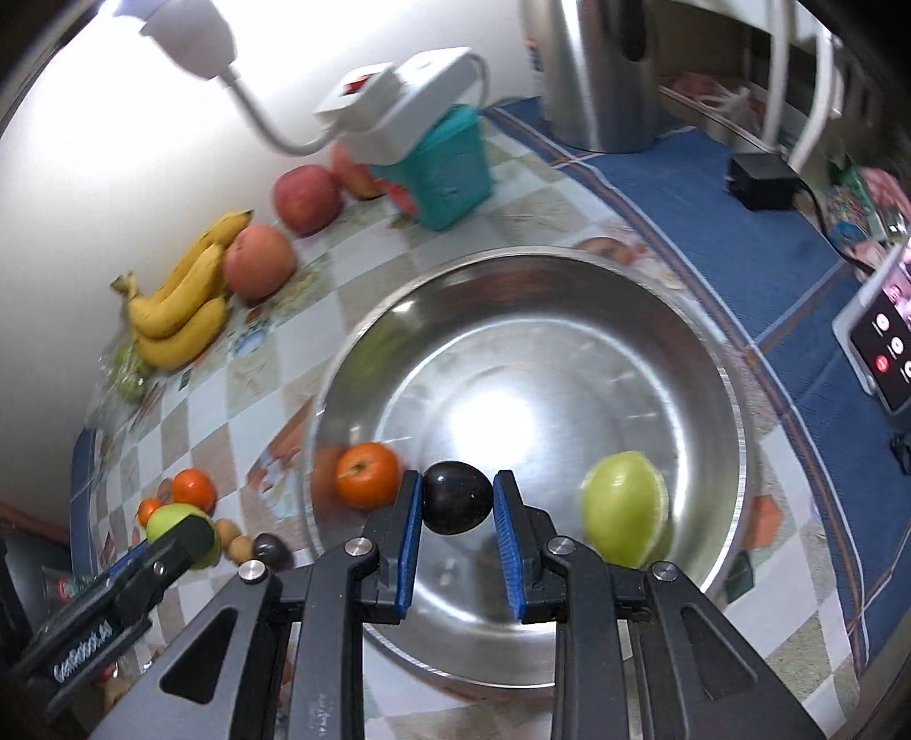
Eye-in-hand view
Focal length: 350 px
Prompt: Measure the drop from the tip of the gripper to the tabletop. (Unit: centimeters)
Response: 5.6

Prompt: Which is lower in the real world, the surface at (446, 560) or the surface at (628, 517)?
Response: surface at (446, 560)

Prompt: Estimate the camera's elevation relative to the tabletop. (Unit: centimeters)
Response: 18.4

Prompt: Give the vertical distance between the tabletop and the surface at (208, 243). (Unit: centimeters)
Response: 6.3

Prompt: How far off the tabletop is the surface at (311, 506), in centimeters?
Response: 3.0

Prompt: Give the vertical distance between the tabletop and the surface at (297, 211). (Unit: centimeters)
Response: 3.5

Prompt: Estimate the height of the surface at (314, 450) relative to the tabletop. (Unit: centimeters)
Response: 2.8

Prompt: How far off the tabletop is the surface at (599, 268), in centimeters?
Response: 3.2

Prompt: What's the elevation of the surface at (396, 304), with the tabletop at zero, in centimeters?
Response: 3.2

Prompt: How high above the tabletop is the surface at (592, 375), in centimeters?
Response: 0.0

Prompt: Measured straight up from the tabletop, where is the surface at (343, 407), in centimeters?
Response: 2.0

